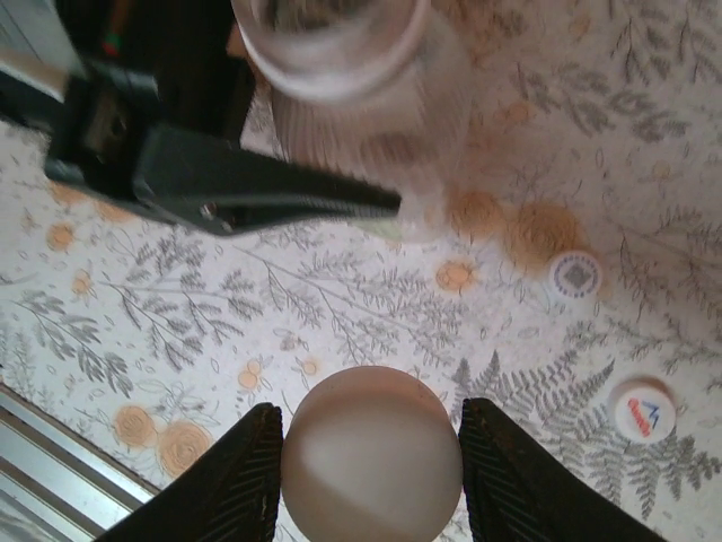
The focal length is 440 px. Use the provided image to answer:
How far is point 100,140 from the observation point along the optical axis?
0.134m

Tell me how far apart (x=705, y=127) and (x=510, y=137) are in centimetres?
10.9

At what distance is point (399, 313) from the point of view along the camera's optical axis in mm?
272

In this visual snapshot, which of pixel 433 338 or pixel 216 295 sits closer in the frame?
pixel 433 338

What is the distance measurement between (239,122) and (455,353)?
0.175 m

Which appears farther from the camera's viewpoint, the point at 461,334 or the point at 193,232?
the point at 193,232

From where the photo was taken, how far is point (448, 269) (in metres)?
0.269

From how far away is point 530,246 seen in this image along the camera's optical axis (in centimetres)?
26.2

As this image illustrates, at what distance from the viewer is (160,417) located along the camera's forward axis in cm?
29.2

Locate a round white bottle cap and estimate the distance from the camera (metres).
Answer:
[372,464], 0.090 metres

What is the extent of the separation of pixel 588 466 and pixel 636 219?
147 mm

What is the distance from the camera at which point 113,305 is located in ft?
0.982

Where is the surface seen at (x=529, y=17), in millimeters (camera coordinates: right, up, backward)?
(103, 158, -267)

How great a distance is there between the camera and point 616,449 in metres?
0.251

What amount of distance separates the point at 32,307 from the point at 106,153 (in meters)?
0.238

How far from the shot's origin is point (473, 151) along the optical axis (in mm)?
269

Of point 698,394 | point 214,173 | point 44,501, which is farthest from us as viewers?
point 44,501

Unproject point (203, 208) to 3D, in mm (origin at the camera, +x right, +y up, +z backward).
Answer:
(-51, 22, -141)
